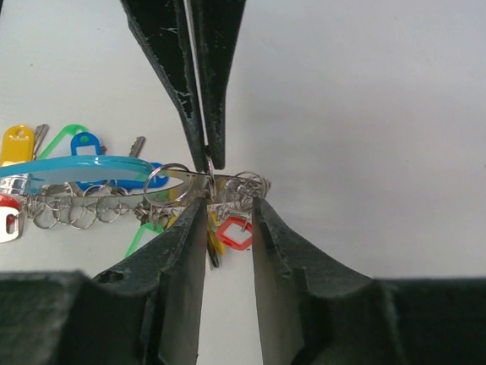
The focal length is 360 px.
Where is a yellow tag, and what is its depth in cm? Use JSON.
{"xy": [17, 142], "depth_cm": 28.5}
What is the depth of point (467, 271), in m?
0.366
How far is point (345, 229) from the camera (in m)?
0.345
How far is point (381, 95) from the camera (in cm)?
42.3
